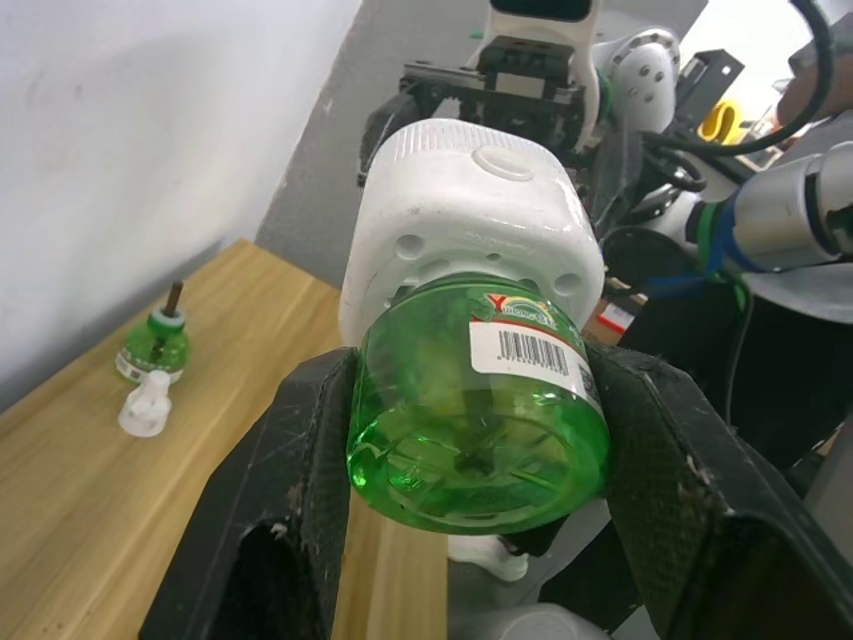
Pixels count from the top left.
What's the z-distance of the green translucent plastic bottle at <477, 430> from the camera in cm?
7.5
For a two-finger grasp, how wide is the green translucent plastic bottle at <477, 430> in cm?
3.9
